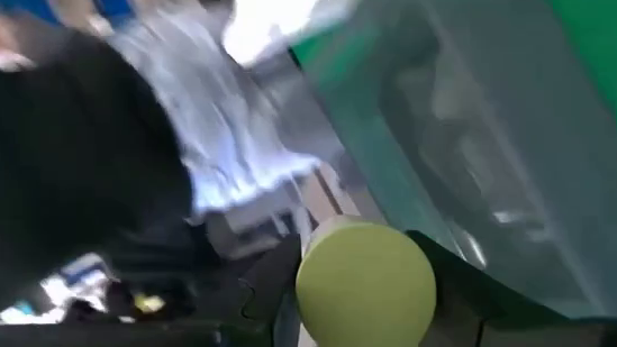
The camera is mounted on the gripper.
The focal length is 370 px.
(1) What depth would a depth sensor at the camera report for the surface at column 465, row 125?
Solution: ~8.4 inches.
(2) Depth order question: does the surface at column 484, row 233 come after the surface at column 256, row 307 going away from the camera?
Solution: Yes.
(3) Tell me the distance from the camera to the yellow-green block at column 365, row 291.
Solution: ~3.0 inches.
(4) Distance between the yellow-green block at column 365, row 291 and the surface at column 256, row 307 please
Solution: ~1.0 inches.
(5) From the camera, how far is the surface at column 357, row 295?
Solution: ~3.0 inches.
(6) 5 inches — is the surface at column 355, row 330 closer than that to the camera?
Solution: Yes.
